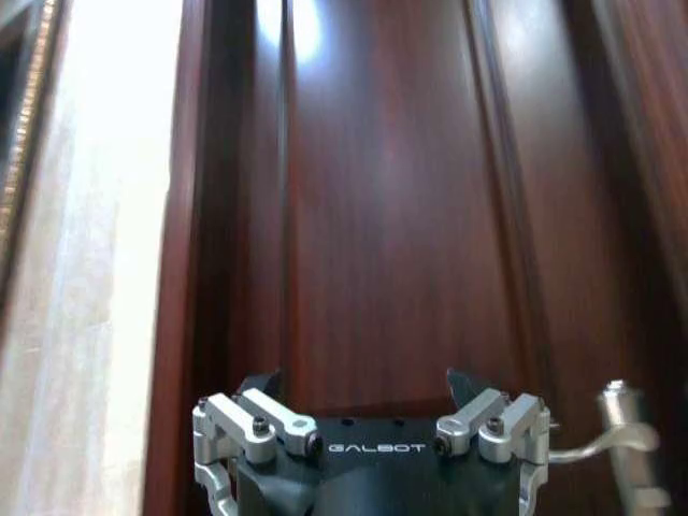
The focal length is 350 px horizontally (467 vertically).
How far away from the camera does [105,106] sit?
0.828 meters

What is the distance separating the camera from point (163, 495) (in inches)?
21.36

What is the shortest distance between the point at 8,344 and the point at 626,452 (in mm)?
1075

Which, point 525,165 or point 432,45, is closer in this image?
point 525,165

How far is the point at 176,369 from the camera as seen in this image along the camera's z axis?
592mm

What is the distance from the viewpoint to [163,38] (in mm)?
790

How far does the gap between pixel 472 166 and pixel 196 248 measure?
50.1 cm

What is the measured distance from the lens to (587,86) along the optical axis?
489 mm

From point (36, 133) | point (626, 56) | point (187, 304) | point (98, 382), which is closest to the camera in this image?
point (626, 56)

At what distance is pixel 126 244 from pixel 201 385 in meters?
0.335

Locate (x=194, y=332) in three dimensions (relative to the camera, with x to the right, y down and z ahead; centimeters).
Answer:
(-27.7, 9.5, 62.2)

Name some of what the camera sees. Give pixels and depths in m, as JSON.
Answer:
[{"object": "door handle", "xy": [629, 441], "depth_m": 0.397}]

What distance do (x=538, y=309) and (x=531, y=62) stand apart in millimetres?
289

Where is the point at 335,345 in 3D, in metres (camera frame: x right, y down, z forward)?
(-0.024, 0.107, 0.603)

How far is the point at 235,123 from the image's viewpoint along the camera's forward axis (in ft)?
2.627

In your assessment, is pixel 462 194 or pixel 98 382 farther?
pixel 98 382

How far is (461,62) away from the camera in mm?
614

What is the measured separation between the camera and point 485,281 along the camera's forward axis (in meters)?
0.519
